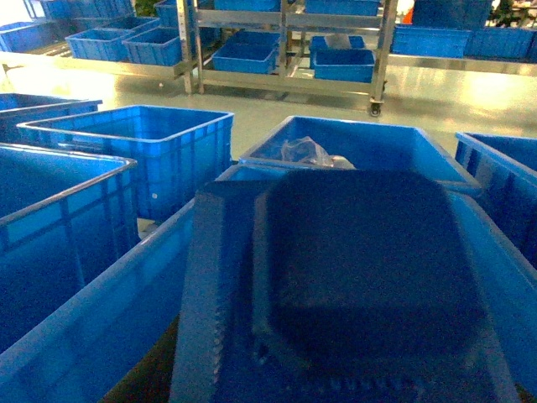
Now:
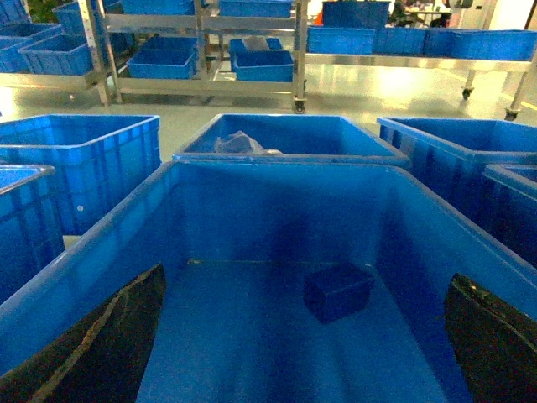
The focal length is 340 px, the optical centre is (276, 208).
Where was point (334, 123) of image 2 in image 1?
[407, 136]
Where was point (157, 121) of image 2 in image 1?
[231, 118]
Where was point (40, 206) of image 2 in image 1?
[122, 195]
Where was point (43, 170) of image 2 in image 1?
[128, 163]
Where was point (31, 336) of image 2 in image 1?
[101, 319]
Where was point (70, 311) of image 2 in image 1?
[133, 300]
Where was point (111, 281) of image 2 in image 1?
[170, 276]
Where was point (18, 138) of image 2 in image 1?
[112, 126]
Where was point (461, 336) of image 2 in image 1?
on the gripper
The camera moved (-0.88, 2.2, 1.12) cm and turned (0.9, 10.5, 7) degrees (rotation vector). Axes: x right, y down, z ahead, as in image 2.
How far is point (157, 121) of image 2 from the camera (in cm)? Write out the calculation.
Match in image 1: (231, 118)
Lens distortion: small
Corrected for the turn = (231, 118) rotated by (-0.9, -10.5, -7) degrees = (155, 130)
Shift in y = 130 - 121 = 9 px, too small to triangulate
Estimated depth ≈ 90.5 cm
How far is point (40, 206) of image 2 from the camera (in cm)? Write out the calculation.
Match in image 1: (122, 195)
Lens distortion: small
Corrected for the turn = (122, 195) rotated by (-0.9, -10.5, -7) degrees = (39, 224)
Shift in y = 224 - 206 = 18 px
Pixels from centre = 224 - 208 = 16 px
Depth = (focal length · move down - pixels from centre · move ahead) / shift = (340 · 2.2 - 16 · 1.12) / 18 = (748 - 17.92) / 18 = 730.08 / 18 = 40.6 cm
